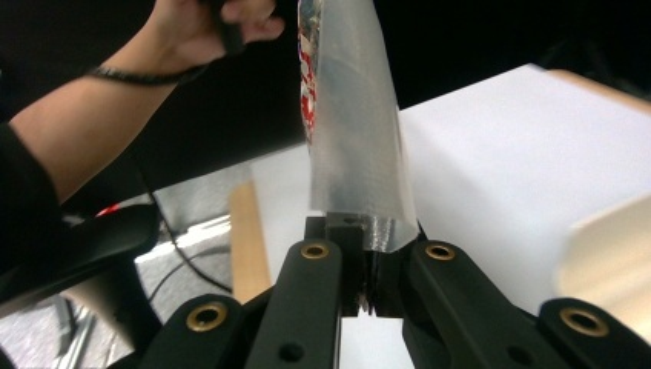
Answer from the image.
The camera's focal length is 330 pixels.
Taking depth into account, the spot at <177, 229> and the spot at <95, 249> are 1161 mm apart.
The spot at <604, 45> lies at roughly 1197 mm from the camera.
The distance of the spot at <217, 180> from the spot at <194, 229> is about 235 mm.
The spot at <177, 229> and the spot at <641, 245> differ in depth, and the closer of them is the spot at <641, 245>.
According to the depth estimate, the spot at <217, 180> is 1459 mm from the camera.
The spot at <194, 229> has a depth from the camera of 1445 mm.
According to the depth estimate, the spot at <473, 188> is 389 mm from the camera.
